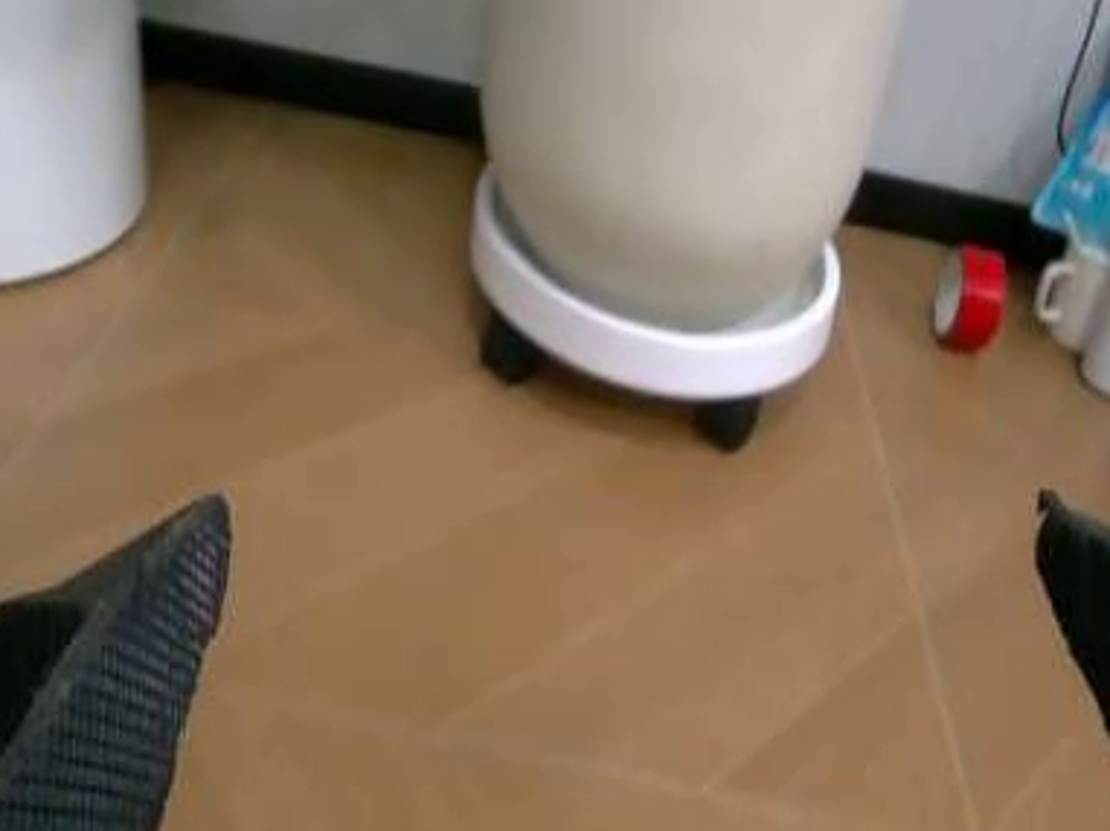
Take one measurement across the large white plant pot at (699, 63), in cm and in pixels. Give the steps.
Actual size ≈ 36.2 cm
Endpoints: (490, 54), (888, 72)
Apparent size = √((888 - 490)² + (72 - 54)²) = 398 px
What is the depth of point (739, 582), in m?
0.878
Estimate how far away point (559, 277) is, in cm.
94.1
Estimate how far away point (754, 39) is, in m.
0.774
